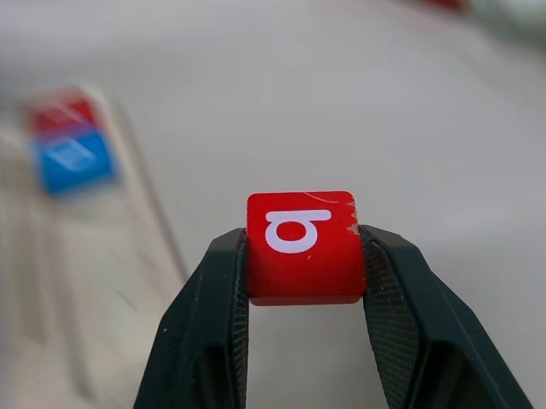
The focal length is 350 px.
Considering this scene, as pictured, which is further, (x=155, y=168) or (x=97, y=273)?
(x=155, y=168)

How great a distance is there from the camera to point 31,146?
7.08 inches

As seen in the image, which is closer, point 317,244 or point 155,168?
point 317,244

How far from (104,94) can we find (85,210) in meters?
0.087

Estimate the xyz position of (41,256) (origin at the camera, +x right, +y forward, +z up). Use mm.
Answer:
(-96, 144, -22)

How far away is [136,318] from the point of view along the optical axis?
0.130 metres

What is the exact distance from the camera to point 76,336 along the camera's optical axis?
0.414 feet

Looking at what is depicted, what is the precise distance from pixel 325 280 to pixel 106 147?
13.8 centimetres

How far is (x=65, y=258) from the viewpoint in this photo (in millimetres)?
144

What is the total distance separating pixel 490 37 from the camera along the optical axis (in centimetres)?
25.7

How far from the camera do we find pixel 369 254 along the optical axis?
0.086 m

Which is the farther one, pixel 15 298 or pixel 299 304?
pixel 15 298

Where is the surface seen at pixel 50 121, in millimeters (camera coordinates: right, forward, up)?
(-121, 187, 45)

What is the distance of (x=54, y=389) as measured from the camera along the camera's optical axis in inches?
4.58

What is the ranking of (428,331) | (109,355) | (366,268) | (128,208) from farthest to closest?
(128,208), (109,355), (366,268), (428,331)

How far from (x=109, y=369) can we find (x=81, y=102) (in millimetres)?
151

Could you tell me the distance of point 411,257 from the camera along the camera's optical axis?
0.246 ft

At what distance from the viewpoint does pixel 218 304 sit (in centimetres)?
6.5

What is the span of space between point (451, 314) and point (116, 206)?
145 mm

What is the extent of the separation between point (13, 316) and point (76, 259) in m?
0.029

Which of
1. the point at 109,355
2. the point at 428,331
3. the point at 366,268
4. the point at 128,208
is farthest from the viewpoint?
the point at 128,208

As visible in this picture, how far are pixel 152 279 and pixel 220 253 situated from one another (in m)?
0.072

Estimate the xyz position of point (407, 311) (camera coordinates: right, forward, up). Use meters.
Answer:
(0.024, 0.064, -0.019)
